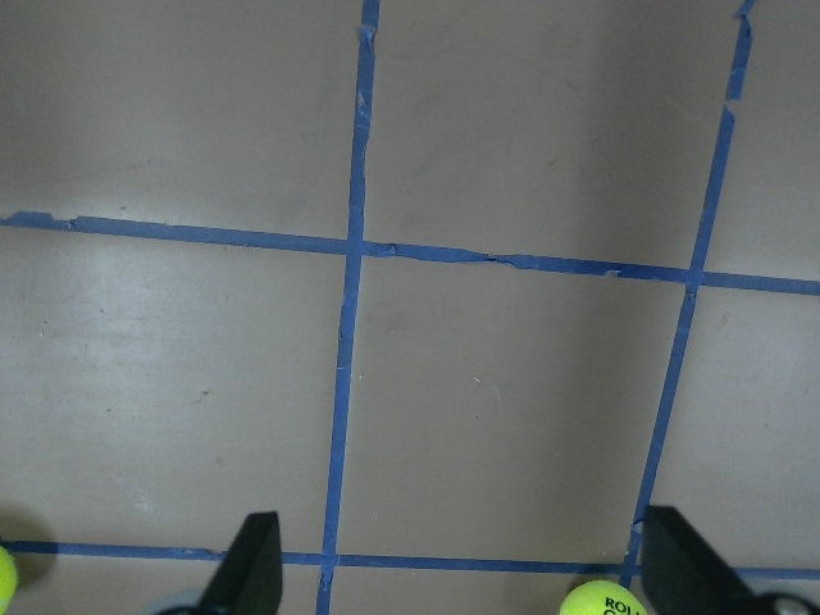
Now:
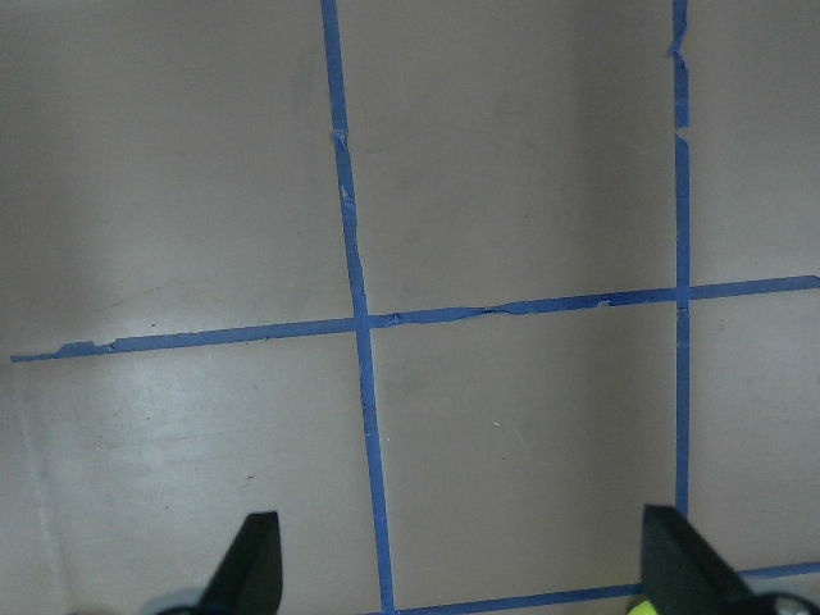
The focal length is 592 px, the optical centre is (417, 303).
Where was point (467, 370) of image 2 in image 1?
[456, 318]
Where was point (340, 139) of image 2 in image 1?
[367, 36]
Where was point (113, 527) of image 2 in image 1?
[45, 422]
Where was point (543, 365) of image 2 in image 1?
[537, 327]
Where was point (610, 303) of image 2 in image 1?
[619, 273]
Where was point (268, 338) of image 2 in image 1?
[249, 246]
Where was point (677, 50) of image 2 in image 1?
[746, 13]
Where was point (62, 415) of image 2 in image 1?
[4, 291]
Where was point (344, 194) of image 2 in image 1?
[360, 99]
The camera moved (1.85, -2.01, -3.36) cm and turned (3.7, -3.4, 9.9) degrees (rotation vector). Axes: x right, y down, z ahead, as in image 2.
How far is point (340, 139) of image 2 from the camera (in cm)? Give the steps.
In image 1: (367, 36)
Lens distortion: small
Without the rotation = (367, 36) rotated by (-3.7, 3.4, -9.9) degrees = (362, 91)
Shift in y = 91 - 139 = -48 px
Pixels from centre = 91 - 303 = -212 px
Depth = (focal length * move down - pixels from centre * move ahead) / shift = (592 * (-2.01) - (-212) * (-3.36)) / (-48) = (-1189.92 - 712.32) / (-48) = -1902.24 / (-48) = 39.6 cm
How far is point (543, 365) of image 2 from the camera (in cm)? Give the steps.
In image 1: (537, 327)
Lens distortion: small
Without the rotation = (537, 327) rotated by (-3.7, 3.4, -9.9) degrees = (580, 341)
Shift in x = 580 - 543 = 37 px
Pixels from centre = 580 - 417 = 163 px
Depth = (focal length * move right - pixels from centre * move ahead) / shift = (592 * 1.85 - 163 * (-3.36)) / 37 = (1095.2 - (-547.68)) / 37 = 1642.88 / 37 = 44.4 cm
